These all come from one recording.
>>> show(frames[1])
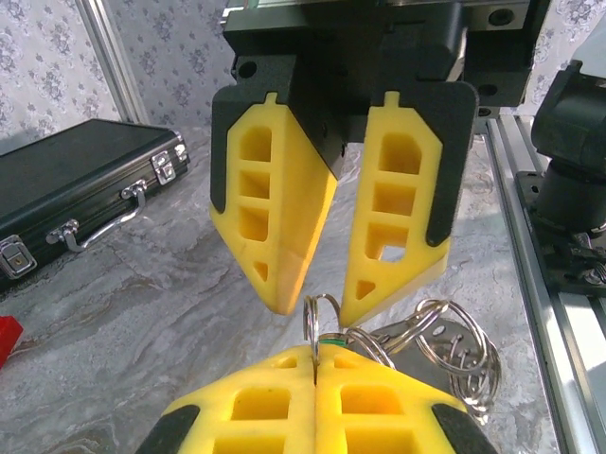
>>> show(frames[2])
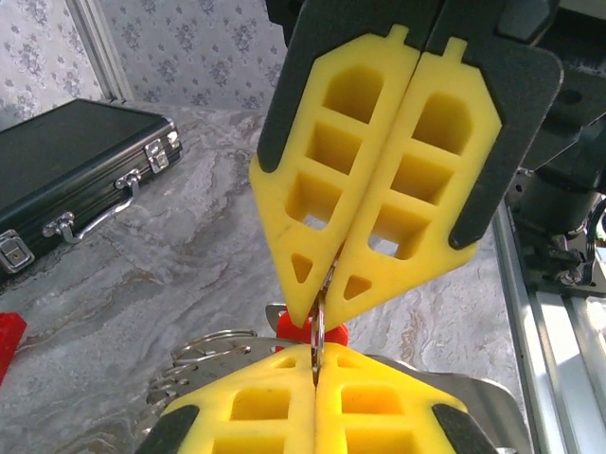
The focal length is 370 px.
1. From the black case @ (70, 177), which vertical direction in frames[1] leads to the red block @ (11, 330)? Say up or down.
Down.
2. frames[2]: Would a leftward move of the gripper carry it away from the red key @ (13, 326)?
No.
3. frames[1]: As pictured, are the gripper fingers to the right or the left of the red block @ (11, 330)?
Right.
